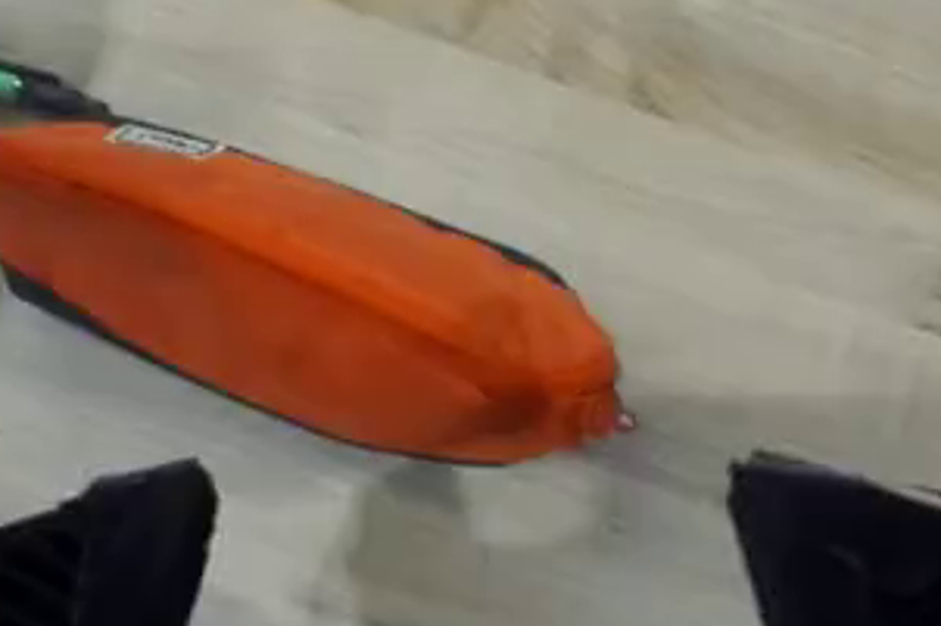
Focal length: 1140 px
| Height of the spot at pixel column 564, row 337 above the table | 5.8 centimetres |
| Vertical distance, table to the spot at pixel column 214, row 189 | 8.8 centimetres |
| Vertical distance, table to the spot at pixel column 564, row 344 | 6.1 centimetres |
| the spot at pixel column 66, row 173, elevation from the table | 8.3 centimetres |
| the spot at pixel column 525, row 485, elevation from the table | 0.0 centimetres |
